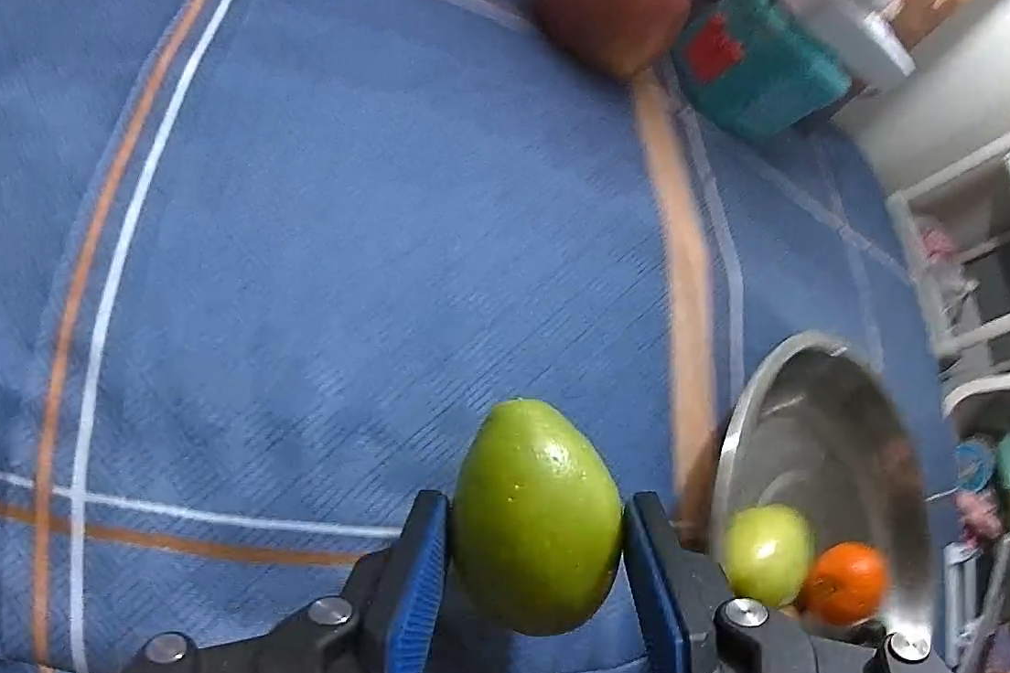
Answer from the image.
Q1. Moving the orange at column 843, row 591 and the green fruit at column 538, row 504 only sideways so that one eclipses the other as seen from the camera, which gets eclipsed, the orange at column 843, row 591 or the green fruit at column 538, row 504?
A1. The orange

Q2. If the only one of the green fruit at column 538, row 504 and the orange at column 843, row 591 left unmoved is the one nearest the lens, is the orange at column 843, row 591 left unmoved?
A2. No

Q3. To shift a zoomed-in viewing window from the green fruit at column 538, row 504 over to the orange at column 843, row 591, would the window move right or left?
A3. Right

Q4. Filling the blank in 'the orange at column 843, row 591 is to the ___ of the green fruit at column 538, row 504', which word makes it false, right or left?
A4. Left

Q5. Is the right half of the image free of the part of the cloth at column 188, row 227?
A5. Yes

